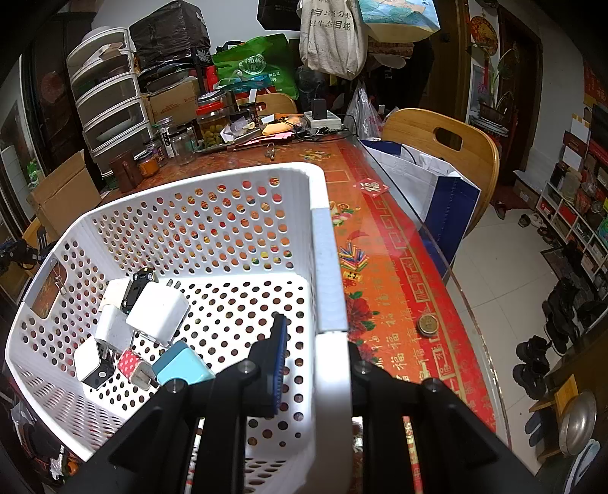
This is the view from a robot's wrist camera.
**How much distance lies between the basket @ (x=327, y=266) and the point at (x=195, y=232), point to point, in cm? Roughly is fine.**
18 centimeters

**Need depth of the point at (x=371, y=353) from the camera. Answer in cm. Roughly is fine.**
19 centimeters

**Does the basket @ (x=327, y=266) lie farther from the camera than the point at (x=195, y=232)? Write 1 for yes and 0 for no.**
0

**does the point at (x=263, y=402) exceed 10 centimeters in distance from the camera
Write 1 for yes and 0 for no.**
0

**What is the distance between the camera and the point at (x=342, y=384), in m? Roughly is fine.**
0.06 meters

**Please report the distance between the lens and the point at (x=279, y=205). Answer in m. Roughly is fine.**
0.19 meters

